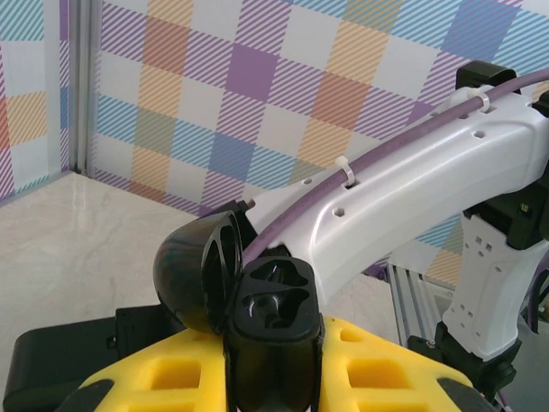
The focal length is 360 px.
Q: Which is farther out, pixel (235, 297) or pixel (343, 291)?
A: Pixel (343, 291).
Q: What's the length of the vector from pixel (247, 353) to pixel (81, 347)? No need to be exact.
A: About 6 inches.
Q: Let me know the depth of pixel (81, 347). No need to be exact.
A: About 7 inches.
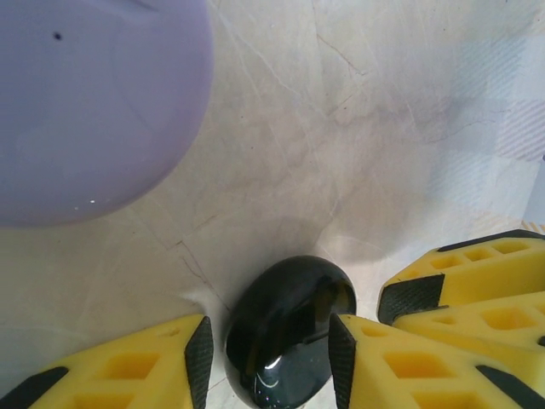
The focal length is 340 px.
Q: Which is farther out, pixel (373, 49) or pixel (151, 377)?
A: Pixel (373, 49).
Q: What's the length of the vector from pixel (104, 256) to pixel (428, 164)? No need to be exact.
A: About 6 inches.
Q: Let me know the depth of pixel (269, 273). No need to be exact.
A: About 4 inches.
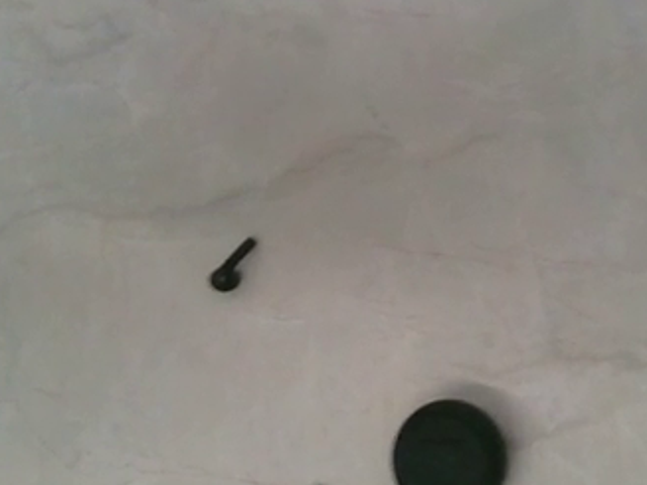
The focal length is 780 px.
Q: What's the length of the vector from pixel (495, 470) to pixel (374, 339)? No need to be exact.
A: About 3 inches.
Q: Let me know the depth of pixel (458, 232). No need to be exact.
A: About 14 inches.
